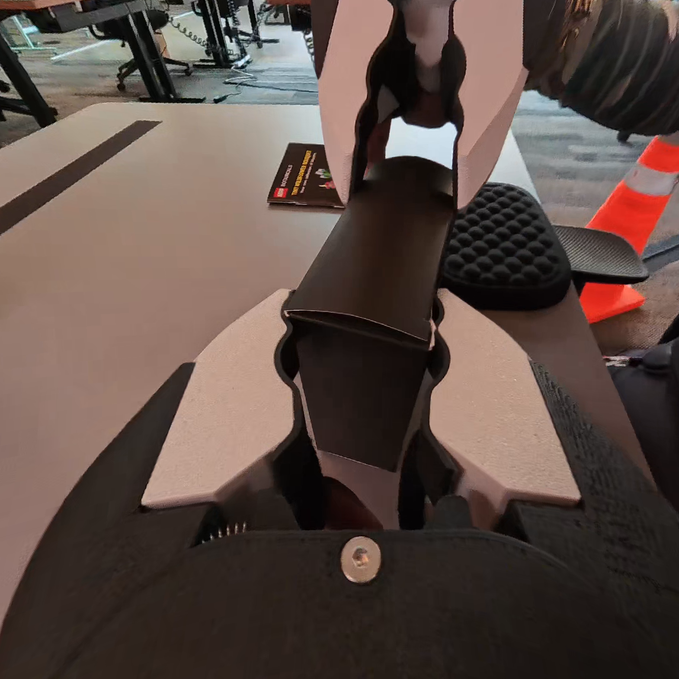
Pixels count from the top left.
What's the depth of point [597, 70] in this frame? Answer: Approx. 23.5 centimetres
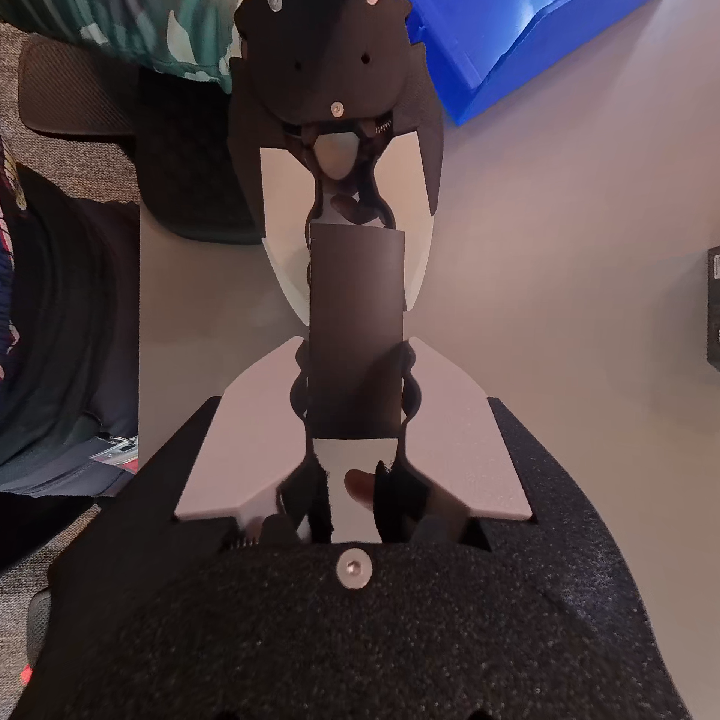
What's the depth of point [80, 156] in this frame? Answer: Approx. 90.5 centimetres
